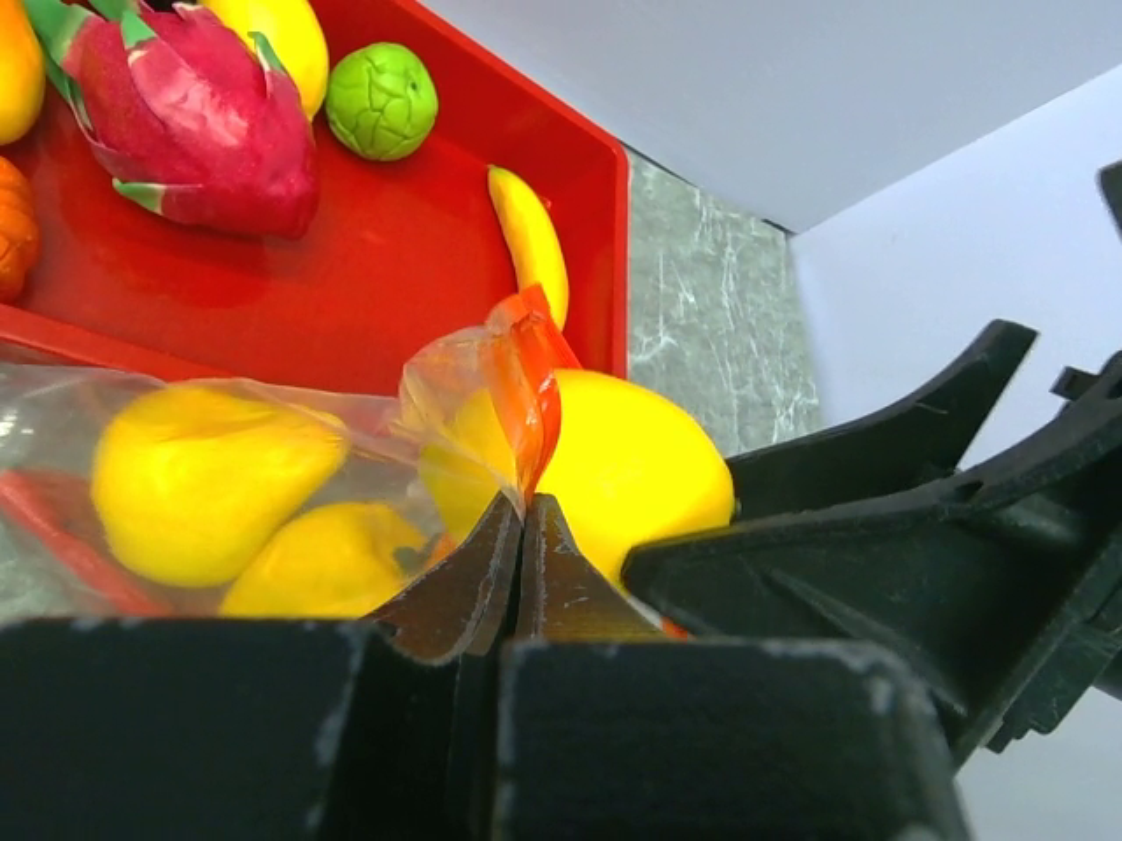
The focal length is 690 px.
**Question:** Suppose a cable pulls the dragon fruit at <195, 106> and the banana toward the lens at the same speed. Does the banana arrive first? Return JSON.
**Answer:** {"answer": "no"}

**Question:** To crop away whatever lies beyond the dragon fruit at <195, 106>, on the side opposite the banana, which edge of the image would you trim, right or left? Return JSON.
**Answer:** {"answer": "left"}

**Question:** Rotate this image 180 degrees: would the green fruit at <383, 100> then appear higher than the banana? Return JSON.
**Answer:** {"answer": "no"}

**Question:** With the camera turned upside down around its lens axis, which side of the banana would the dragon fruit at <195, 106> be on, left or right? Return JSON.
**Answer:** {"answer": "right"}

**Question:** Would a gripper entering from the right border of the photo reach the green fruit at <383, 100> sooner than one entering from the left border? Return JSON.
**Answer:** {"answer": "no"}

